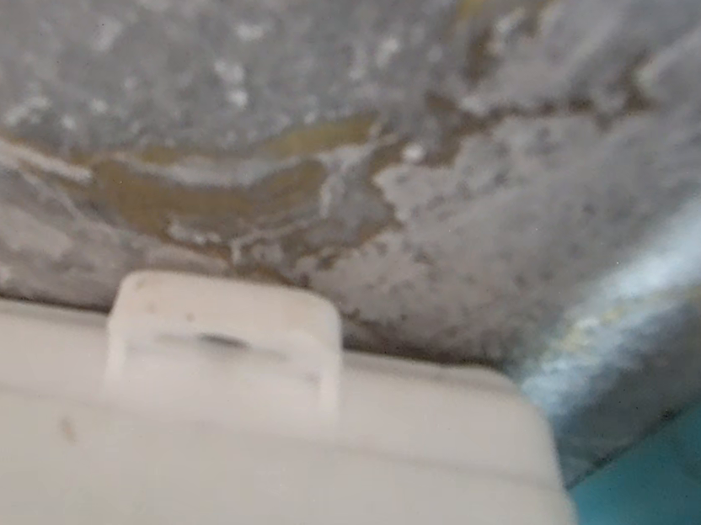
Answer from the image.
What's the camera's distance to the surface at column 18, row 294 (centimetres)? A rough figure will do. around 7cm
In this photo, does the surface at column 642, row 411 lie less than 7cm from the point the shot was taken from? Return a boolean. false
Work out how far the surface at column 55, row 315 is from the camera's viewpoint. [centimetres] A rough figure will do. around 7cm
